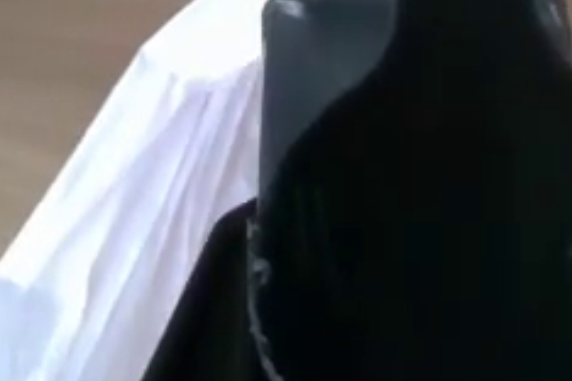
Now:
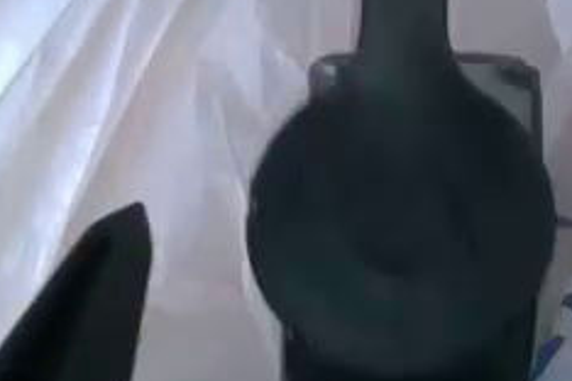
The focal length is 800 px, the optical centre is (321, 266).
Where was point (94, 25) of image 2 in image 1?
[176, 221]
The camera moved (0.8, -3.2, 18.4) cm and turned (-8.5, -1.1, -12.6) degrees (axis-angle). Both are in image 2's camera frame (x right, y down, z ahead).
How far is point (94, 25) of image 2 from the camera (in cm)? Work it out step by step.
Match in image 1: (176, 221)
Lens distortion: small
With the camera's turn undone = (176, 221) rotated by (8.5, 1.1, 12.6) degrees = (215, 72)
Disparity in x = 215 - 94 = 121 px
Pixels from centre = 215 - 321 = -106 px
Depth = (focal length · move right - pixels from centre · move ahead) / disparity = (800 · 0.8 - (-106) · 18.4) / 121 = (640 - (-1950.4)) / 121 = 2590.4 / 121 = 21.4 cm
